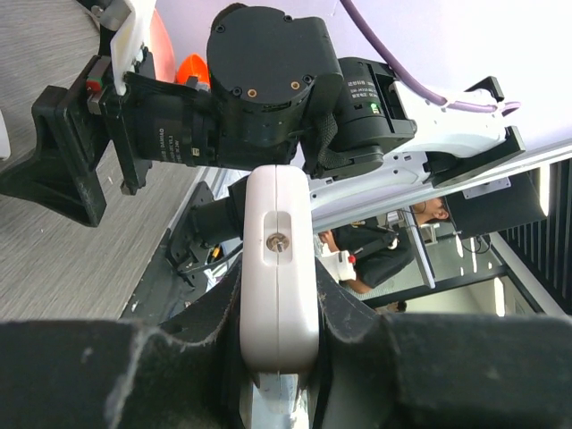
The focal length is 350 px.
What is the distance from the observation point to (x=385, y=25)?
2.100 feet

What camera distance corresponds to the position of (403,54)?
2.195 feet

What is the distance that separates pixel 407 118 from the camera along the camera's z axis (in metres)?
0.28

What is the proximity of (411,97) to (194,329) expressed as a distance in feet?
0.91

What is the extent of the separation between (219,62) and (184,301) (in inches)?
13.42

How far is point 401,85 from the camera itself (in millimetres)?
283

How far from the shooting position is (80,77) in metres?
0.20

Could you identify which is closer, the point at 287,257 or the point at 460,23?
the point at 287,257

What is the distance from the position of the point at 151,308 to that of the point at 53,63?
0.27 meters

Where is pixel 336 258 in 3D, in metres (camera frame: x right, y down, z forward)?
(0.147, 0.125, 1.038)

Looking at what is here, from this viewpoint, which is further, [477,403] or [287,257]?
[287,257]

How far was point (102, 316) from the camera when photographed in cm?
31.3

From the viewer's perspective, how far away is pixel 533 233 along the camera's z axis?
3842 millimetres

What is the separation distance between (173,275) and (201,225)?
92 millimetres

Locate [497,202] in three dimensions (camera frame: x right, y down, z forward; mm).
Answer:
(558, -37, 921)

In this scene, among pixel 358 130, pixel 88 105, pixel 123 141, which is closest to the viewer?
pixel 88 105

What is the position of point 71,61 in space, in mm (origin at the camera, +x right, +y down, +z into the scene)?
(-232, -167, 373)

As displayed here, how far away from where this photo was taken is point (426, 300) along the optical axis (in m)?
4.29

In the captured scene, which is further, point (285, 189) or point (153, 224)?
point (153, 224)

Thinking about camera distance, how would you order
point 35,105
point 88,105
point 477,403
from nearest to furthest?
point 477,403
point 35,105
point 88,105

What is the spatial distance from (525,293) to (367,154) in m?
4.69

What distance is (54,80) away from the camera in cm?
34.2

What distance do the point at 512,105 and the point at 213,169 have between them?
0.49 m
